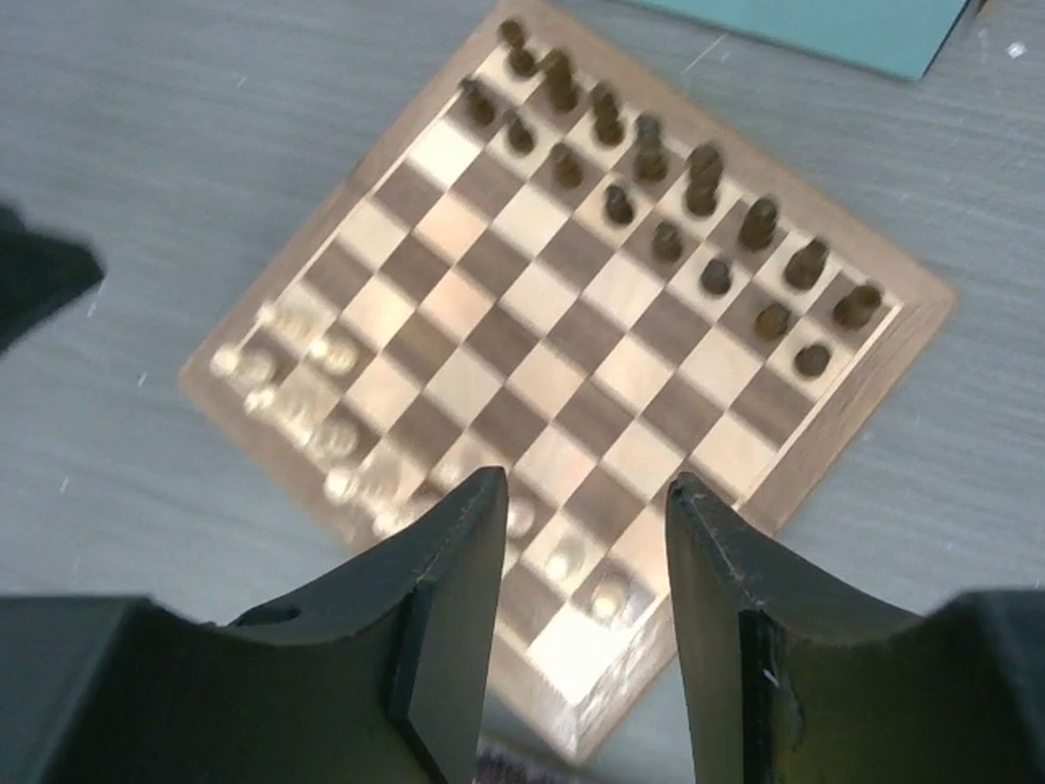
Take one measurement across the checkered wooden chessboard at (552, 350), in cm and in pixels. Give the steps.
True span: about 27.7 cm
Edges: (350, 180), (759, 525)
Apparent span = sqrt((759 - 350)^2 + (525 - 180)^2) = 535 px
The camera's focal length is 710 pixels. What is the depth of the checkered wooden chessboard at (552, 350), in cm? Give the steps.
Distance = focal length * true span / apparent span = 710 * 27.7 / 535 = 36.8 cm
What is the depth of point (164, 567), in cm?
38.5
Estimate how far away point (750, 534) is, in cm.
10.3
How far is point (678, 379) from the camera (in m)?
0.344
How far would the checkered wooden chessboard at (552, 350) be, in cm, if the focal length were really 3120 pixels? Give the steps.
Distance = focal length * true span / apparent span = 3120 * 27.7 / 535 = 161.5 cm
